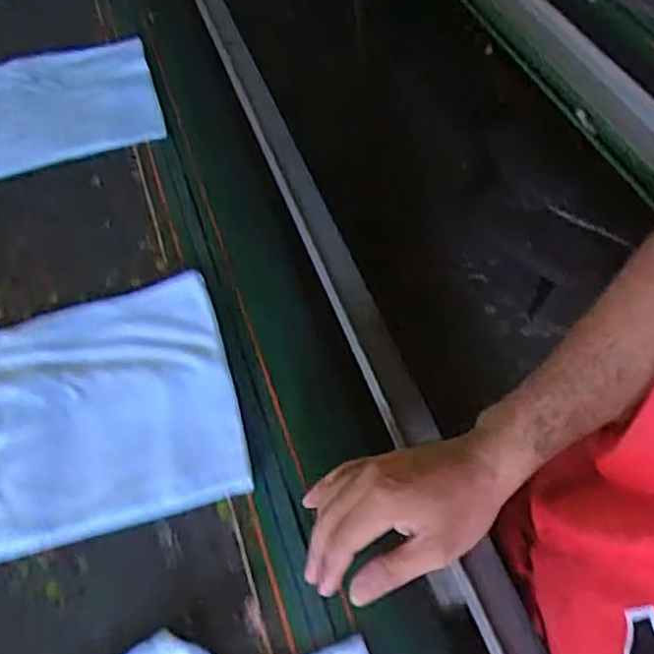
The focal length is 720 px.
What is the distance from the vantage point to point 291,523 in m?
0.58

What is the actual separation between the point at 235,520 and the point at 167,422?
111 millimetres

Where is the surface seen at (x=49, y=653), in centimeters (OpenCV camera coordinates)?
(-20.6, 24.2, 54.1)

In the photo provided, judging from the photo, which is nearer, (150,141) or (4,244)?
(4,244)

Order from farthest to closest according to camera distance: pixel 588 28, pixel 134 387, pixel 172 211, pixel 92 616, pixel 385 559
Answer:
1. pixel 588 28
2. pixel 172 211
3. pixel 134 387
4. pixel 92 616
5. pixel 385 559

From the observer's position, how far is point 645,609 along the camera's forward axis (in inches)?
13.96

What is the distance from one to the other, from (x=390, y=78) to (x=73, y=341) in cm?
105.8

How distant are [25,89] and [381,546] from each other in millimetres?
740

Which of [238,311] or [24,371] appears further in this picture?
[238,311]

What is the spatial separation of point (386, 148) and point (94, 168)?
921mm

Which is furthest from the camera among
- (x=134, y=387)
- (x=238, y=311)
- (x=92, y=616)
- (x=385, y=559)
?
(x=238, y=311)

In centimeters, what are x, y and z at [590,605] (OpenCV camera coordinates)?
(15.0, 15.8, 41.1)

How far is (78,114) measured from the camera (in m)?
0.89

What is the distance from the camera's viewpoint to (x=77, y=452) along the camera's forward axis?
24.00 inches

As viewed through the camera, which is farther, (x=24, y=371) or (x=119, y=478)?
(x=24, y=371)

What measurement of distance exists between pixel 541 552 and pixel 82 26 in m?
1.06

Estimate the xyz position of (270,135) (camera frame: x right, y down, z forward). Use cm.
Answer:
(-6.6, -22.6, 84.3)

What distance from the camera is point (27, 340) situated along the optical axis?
2.257ft

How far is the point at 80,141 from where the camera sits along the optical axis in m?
0.86

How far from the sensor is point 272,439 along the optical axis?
63.5 centimetres

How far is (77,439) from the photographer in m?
0.62

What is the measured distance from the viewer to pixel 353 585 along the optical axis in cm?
48.8

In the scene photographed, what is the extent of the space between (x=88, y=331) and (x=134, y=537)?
0.21 metres
